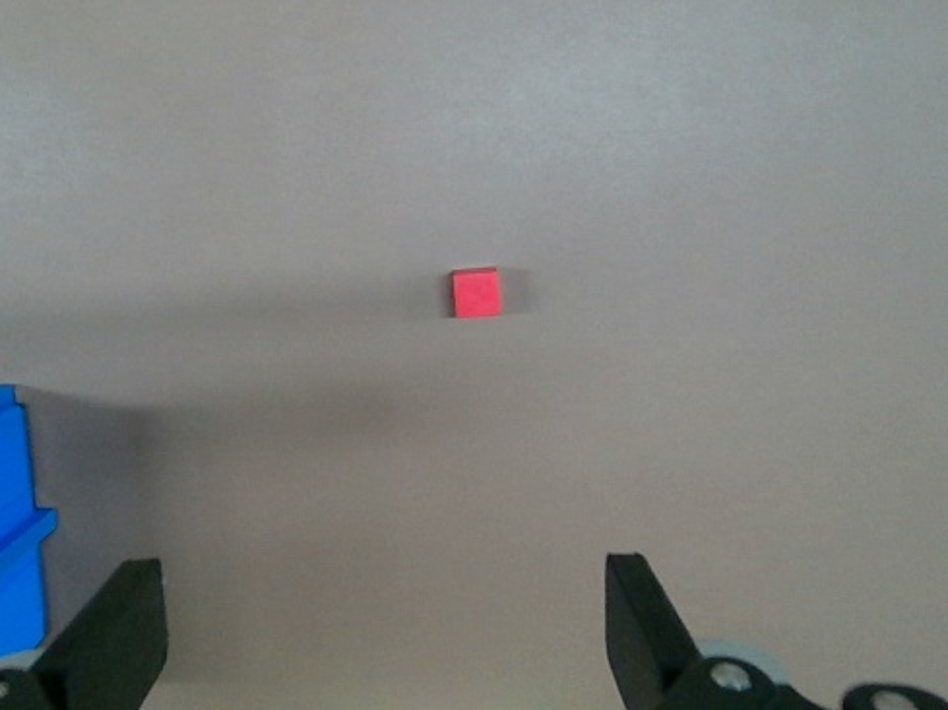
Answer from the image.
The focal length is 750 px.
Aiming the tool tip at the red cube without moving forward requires 4.7 cm to the right and 1.6 cm up.
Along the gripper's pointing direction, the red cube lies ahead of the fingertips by 43.4 cm.
